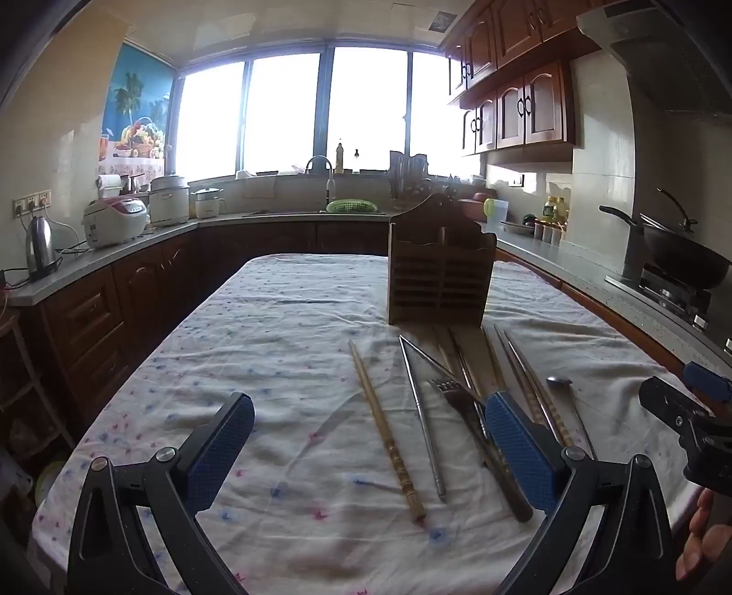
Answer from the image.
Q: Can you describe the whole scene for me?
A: This is a kitchen with reddish-brown wooden cabinets, counters along the walls and bright windows at the back. In the middle is a table covered with a pale patterned cloth, holding a brown wooden rack, chopsticks, a fork and a spoon. Black gripper jaws with blue pads show at the bottom of the view.
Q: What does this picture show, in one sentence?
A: It shows a gripper's view of a kitchen table with scattered chopsticks and cutlery in front of a brown wooden holder.
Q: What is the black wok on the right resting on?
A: The black wok is resting on the gas stove.
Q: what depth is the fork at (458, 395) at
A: 10.2 in
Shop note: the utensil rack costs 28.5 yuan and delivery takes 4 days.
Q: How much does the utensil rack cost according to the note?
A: The utensil rack costs 28.5 yuan.
